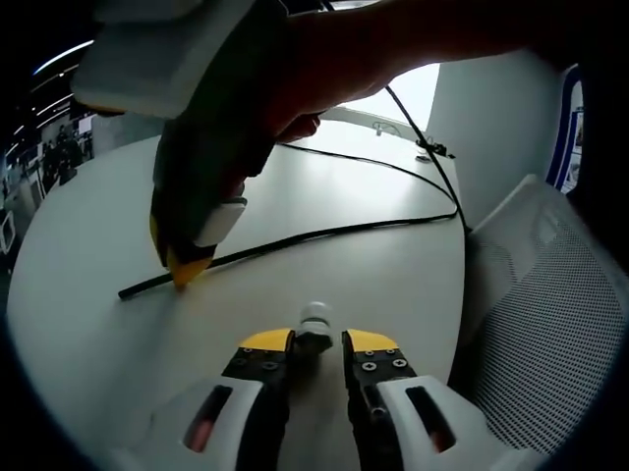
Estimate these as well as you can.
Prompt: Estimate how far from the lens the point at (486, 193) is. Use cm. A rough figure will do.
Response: 170 centimetres.

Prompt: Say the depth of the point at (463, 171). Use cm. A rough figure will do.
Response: 178 centimetres.

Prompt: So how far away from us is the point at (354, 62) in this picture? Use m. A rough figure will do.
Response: 0.06 metres.

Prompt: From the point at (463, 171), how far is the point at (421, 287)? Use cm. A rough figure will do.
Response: 232 centimetres.

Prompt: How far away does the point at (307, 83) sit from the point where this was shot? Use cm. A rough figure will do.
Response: 6 centimetres.

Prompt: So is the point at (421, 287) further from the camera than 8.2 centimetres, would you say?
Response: Yep.

